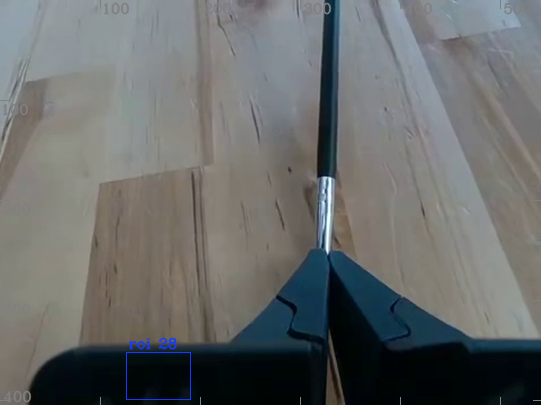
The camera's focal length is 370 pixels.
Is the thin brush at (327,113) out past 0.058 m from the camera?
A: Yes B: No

A: Yes

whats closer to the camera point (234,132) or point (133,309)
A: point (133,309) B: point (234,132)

A: point (133,309)

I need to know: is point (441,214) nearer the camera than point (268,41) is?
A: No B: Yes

B: Yes

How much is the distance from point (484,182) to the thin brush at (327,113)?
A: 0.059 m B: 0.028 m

A: 0.059 m

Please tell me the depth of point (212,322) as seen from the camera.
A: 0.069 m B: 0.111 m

B: 0.111 m

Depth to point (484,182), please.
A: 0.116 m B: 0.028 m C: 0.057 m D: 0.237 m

A: 0.116 m

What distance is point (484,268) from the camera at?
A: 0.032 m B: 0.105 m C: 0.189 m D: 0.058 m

B: 0.105 m

